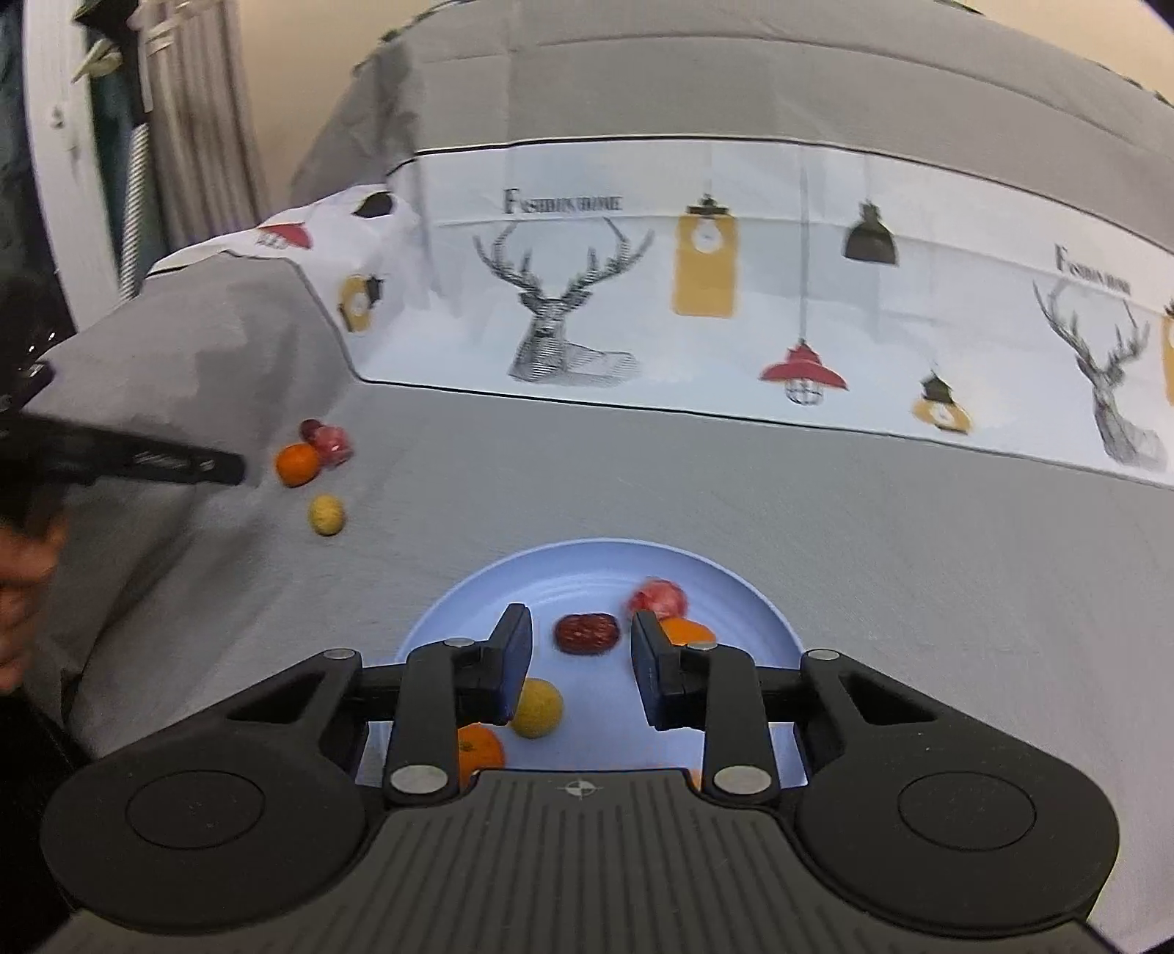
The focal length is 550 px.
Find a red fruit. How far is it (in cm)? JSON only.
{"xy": [654, 594], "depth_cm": 26.9}
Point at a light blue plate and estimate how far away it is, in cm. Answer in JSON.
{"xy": [605, 730], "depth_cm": 24.1}
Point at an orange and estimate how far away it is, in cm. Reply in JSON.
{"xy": [299, 461], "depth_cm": 39.8}
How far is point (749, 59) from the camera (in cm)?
41.9
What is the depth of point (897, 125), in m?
0.400
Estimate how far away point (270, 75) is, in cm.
67.5
